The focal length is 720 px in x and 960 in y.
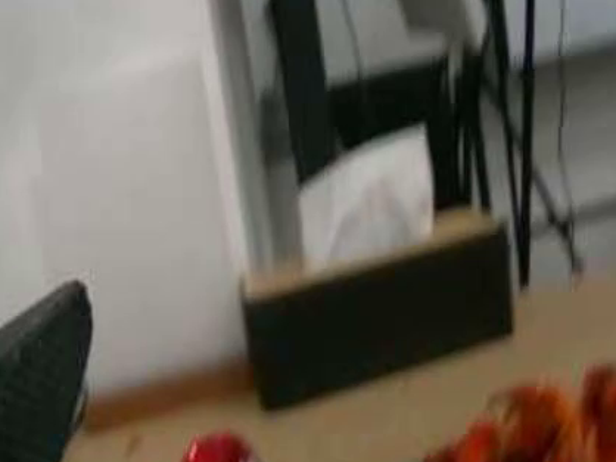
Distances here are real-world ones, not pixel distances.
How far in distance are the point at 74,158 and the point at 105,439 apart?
19.5cm

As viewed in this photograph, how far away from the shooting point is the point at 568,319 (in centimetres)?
68.9

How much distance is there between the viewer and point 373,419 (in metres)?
0.578

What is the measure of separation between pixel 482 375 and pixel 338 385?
12.4 cm

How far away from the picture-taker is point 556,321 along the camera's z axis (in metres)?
0.686

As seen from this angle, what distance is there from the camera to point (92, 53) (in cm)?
65.6

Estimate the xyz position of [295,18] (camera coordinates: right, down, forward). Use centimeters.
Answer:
(-1.2, -17.4, 78.5)

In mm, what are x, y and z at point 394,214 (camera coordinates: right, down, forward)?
(78, -10, 638)

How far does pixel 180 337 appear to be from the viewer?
66.6cm

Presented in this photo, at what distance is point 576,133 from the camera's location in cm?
277.0

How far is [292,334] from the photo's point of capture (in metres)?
0.593

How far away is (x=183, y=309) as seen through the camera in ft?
2.166

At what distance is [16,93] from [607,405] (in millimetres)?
530

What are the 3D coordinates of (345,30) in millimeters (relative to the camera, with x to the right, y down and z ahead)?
(143, -545, 2601)

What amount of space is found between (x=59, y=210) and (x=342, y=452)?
0.299 meters

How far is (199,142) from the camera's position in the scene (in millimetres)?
631
